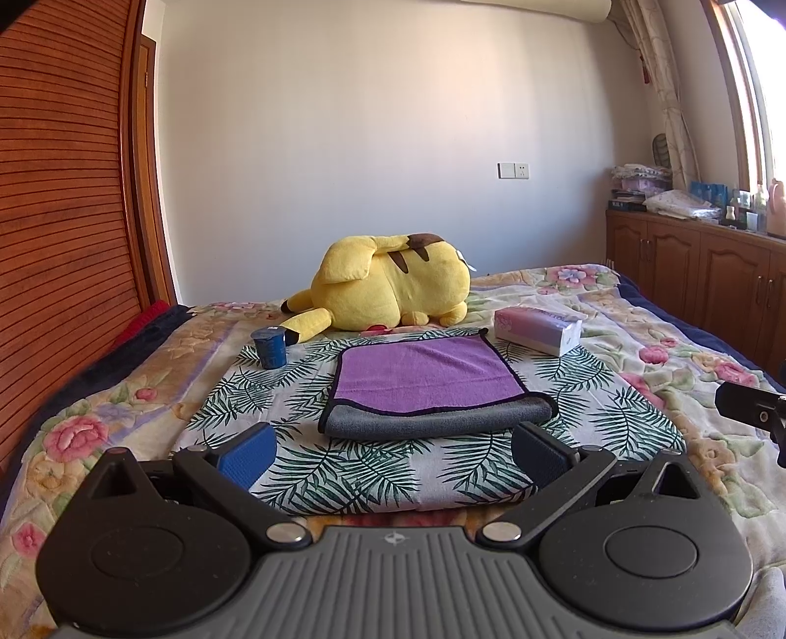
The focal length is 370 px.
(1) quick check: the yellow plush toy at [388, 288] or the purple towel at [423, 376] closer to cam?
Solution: the purple towel
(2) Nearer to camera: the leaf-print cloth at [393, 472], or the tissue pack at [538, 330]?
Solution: the leaf-print cloth
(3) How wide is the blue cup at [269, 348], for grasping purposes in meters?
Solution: roughly 0.057 m
